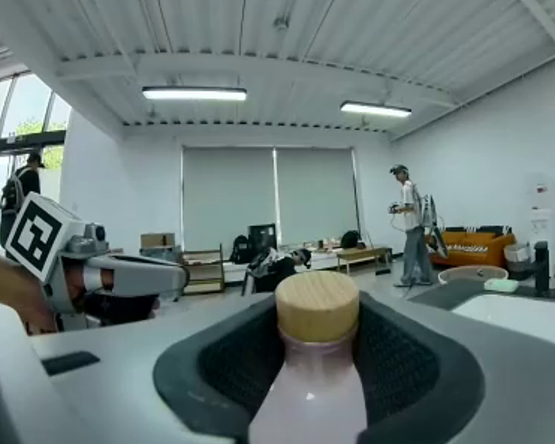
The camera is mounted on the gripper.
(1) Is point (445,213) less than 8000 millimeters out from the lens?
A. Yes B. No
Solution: A. Yes
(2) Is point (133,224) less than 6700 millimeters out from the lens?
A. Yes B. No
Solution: A. Yes
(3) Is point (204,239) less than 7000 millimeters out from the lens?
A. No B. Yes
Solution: B. Yes
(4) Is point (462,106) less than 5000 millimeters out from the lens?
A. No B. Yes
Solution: B. Yes
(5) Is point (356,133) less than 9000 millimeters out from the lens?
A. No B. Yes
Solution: B. Yes
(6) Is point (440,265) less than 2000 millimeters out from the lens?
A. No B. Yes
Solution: A. No
